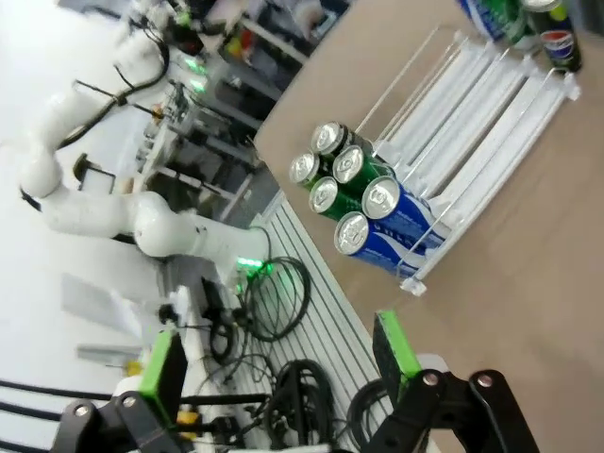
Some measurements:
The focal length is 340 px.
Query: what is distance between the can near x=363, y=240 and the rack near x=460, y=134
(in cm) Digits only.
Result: 24.6
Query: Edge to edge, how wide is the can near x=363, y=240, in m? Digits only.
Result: 0.045
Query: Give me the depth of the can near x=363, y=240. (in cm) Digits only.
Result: 37.9
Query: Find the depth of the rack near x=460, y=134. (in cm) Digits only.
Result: 46.6
